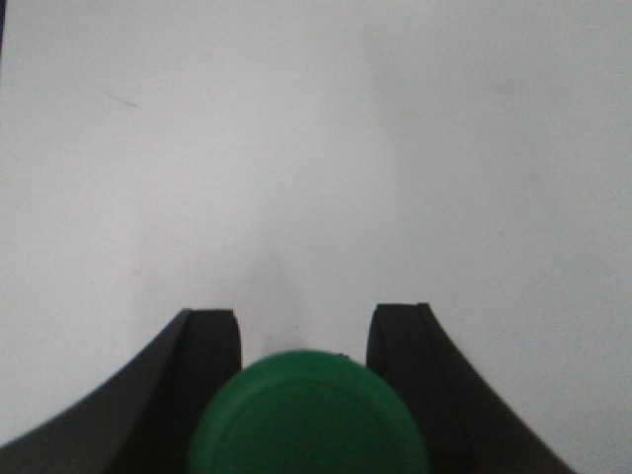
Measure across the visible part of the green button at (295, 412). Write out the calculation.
Physical span ~ 3.0 cm
Edge pixels: (204, 412), (408, 412)
Span in pixels = 408 - 204 = 204 px
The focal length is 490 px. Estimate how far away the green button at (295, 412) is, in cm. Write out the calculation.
Distance from the camera = focal length * physical span / span in pixels = 490 * 3.0 / 204 = 7.2 cm
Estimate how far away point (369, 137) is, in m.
0.185
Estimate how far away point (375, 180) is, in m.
0.183
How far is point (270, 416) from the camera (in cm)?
7.1
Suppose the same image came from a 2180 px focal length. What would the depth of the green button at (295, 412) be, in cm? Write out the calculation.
Distance from the camera = focal length * physical span / span in pixels = 2180 * 3.0 / 204 = 32.1 cm
